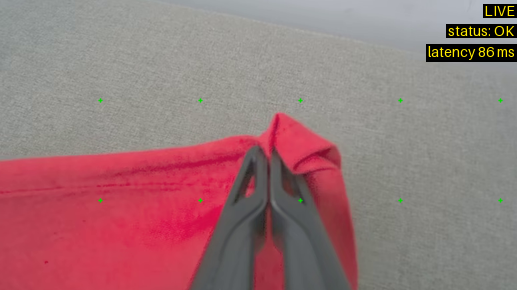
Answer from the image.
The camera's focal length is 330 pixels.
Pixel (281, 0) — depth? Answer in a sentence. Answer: Its depth is about 47.7 cm.
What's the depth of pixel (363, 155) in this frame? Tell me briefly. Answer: 27.9 cm.
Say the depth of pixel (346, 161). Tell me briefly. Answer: Depth: 27.6 cm.
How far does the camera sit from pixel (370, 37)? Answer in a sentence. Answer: Its depth is about 48.6 cm.
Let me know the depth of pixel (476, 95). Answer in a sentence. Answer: The depth is 30.9 cm.
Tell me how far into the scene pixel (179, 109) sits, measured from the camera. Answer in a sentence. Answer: It's 30.4 cm away.
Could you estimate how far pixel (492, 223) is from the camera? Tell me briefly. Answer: Estimated at 25.2 cm.
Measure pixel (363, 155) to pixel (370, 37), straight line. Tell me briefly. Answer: Somewhere around 28.2 cm.
